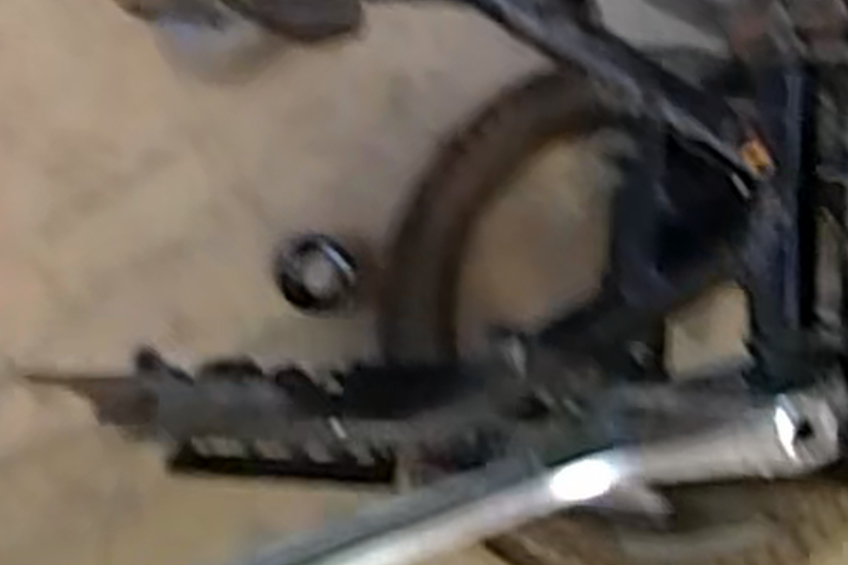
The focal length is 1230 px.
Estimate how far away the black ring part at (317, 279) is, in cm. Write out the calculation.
Edge pixels: (271, 271), (363, 271)
Actual span ≈ 6.6 cm
Span in pixels = 363 − 271 = 92 px
Depth = focal length × actual span ÷ span in pixels = 1230 × 6.6 ÷ 92 = 88.2 cm
